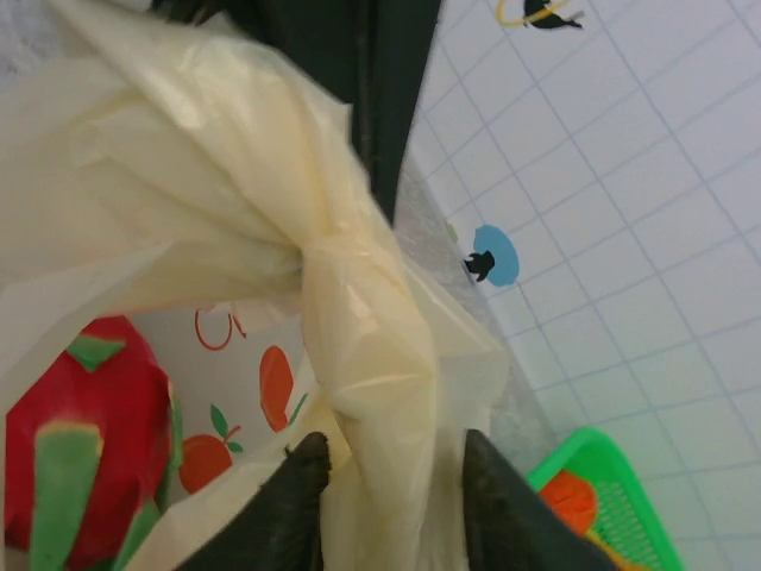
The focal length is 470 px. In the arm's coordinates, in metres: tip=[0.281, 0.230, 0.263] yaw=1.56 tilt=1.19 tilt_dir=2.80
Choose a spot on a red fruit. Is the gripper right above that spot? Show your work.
Red fruit: pixel (83, 428)
Where the gripper would land: (395, 456)
Gap right in the image ≈ -0.043 m
Gap up in the image ≈ 0.038 m
Image right, in the arm's axes = (cos(yaw), sin(yaw)) = (cos(1.56), sin(1.56)) = (0.011, 1.000)
Image up, in the arm's axes = (-sin(yaw), cos(yaw)) = (-1.000, 0.011)
Move = gap right * image right + gap up * image up = -0.043 * (0.011, 1.000) + 0.038 * (-1.000, 0.011) = (-0.038, -0.043) m
New position = tip + move = (0.281, 0.230) + (-0.038, -0.043) = (0.243, 0.187) m
Distance to move = sqrt((-0.038)^2 + (-0.043)^2) = 0.057 m
Lined up (within 0.02 m)? 0.057 >= 0.02, so no
